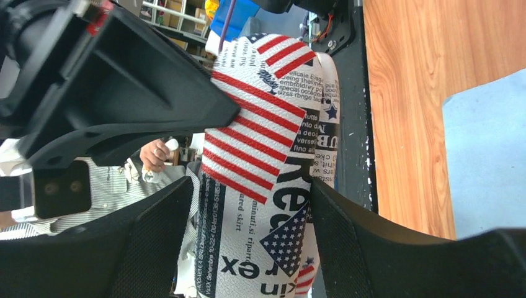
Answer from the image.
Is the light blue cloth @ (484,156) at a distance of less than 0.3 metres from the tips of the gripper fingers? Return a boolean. True
